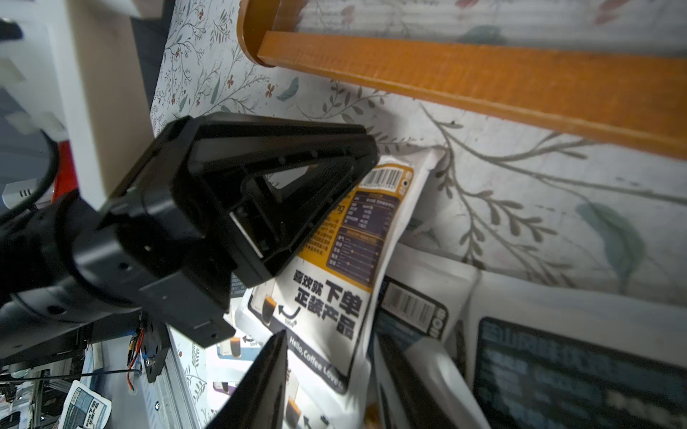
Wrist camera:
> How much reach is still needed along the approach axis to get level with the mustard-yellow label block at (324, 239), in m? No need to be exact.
0.04 m
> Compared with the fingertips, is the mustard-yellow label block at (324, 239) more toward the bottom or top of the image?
Top
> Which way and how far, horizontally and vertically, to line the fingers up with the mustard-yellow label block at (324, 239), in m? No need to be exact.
Left 0.01 m; up 0.02 m
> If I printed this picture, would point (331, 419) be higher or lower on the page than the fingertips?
Lower
